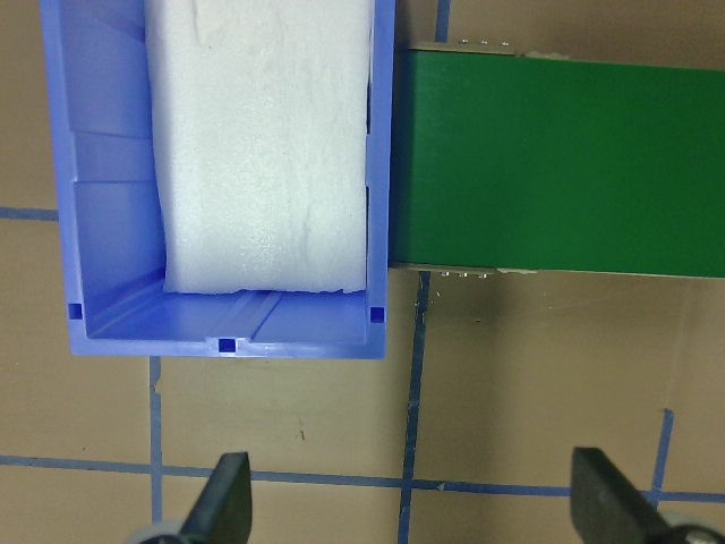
Q1. How far left or right should I steer the arm to line up with the blue bin seen at 121,314?
A1. Left 18.7 centimetres

Q2. How far does the hand have to reach forward to get level with the blue bin seen at 121,314?
A2. 21.2 centimetres

Q3. Hand frame: the blue bin seen at 121,314's up/down offset from the tool axis?
A3. Up 0.5 centimetres

